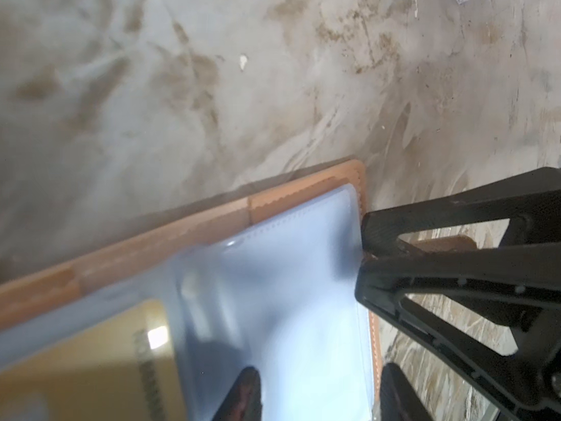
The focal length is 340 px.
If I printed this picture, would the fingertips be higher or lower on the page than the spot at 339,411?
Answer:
Higher
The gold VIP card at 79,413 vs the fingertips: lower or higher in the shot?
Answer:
Lower
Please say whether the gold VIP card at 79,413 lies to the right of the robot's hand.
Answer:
No
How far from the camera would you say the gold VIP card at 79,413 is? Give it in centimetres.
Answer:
Approximately 7.1 centimetres
